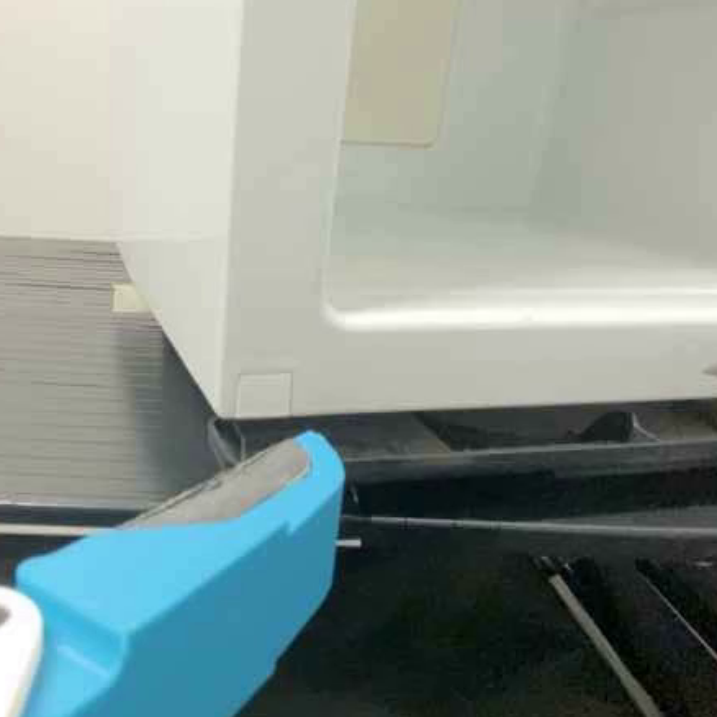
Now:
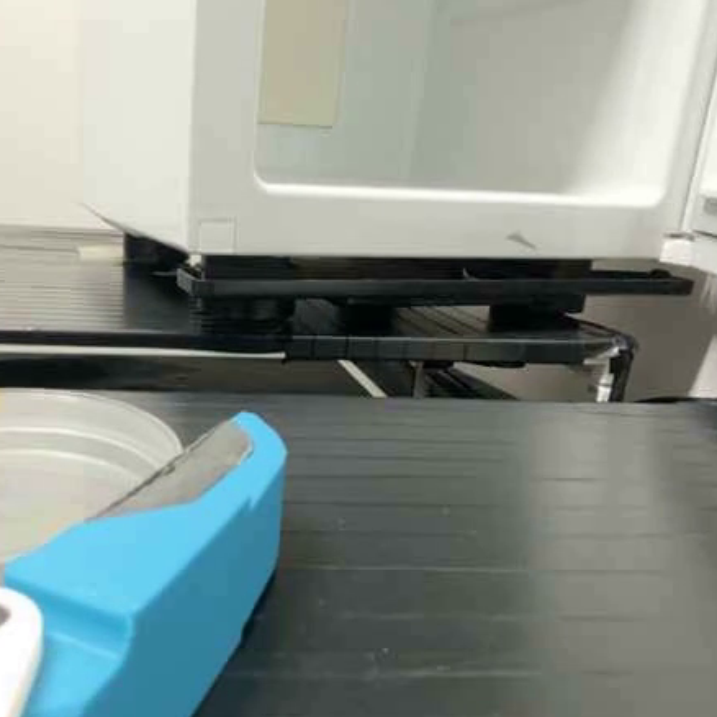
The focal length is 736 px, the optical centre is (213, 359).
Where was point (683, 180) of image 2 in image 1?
out of view
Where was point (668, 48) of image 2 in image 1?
out of view
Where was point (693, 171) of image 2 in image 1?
out of view
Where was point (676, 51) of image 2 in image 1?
out of view
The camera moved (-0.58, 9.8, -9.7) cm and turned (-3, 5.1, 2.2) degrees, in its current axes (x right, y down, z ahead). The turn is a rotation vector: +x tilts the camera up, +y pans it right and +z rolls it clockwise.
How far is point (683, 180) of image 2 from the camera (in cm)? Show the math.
In image 1: out of view, so can't triangulate
Estimated depth ~ 42.7 cm
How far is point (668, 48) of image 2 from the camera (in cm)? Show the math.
In image 1: out of view, so can't triangulate
Estimated depth ~ 42.8 cm
